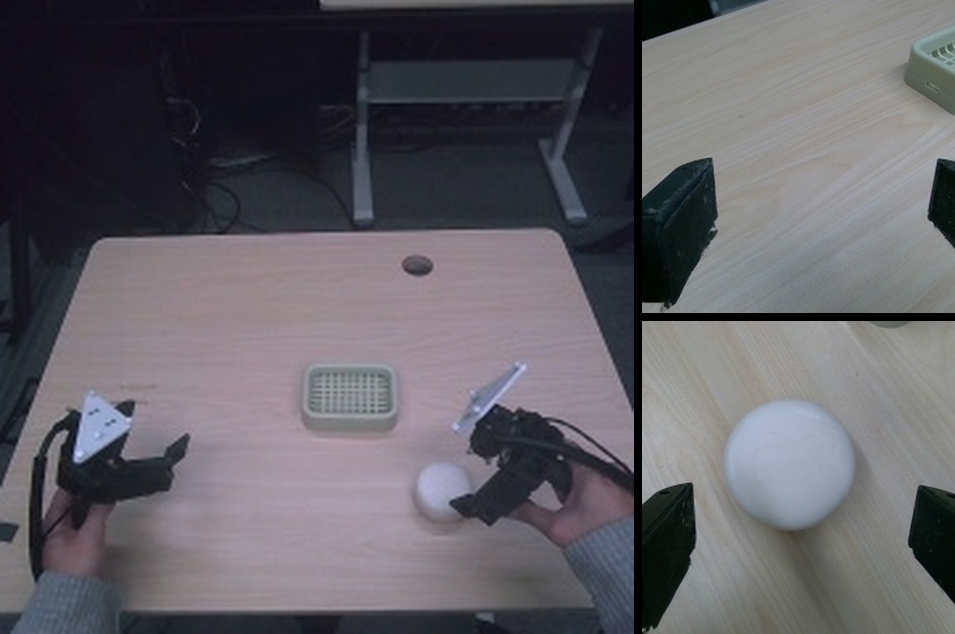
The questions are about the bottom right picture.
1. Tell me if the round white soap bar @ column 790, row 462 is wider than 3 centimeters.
Yep
